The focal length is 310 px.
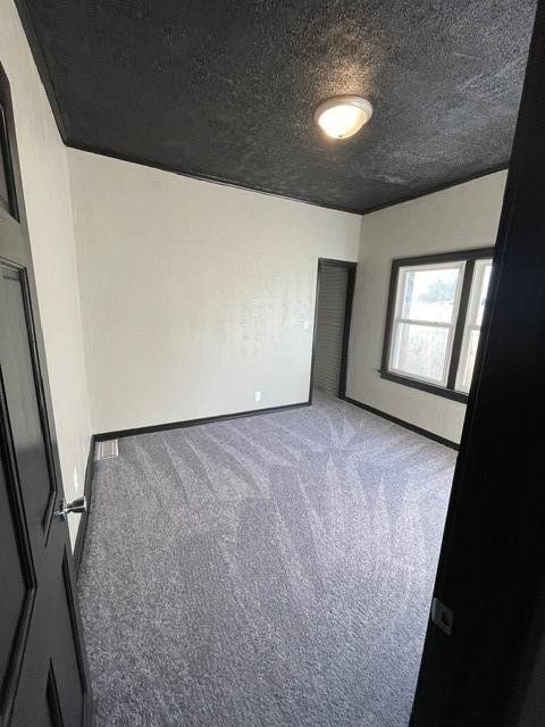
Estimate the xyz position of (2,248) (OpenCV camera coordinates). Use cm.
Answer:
(-54, -23, 63)

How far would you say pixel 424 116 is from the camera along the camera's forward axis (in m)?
2.07

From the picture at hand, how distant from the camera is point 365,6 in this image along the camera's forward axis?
52.7 inches

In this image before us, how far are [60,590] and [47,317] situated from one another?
126cm

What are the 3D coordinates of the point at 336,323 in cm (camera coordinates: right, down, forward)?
(101, -63, 490)

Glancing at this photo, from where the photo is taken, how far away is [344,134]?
204cm

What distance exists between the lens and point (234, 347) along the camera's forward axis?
3689mm

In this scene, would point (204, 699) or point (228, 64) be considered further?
point (228, 64)

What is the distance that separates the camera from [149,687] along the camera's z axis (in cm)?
121

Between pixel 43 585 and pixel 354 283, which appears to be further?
pixel 354 283

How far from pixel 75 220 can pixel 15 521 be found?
2908 millimetres

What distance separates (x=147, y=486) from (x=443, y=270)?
3602mm

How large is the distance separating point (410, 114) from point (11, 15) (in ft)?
6.97

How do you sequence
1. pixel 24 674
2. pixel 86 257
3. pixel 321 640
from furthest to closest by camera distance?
pixel 86 257 → pixel 321 640 → pixel 24 674

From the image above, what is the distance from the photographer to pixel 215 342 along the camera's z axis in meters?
3.56

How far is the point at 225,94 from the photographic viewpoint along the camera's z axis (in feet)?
6.25

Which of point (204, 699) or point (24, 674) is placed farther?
point (204, 699)

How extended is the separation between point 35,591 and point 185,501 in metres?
1.75

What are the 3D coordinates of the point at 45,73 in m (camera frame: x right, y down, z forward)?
(-1.27, -1.62, 1.74)

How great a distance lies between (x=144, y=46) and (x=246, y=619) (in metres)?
2.87

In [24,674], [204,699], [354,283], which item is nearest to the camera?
[24,674]

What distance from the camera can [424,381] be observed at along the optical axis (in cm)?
363

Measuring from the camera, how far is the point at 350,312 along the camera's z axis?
4.57 m
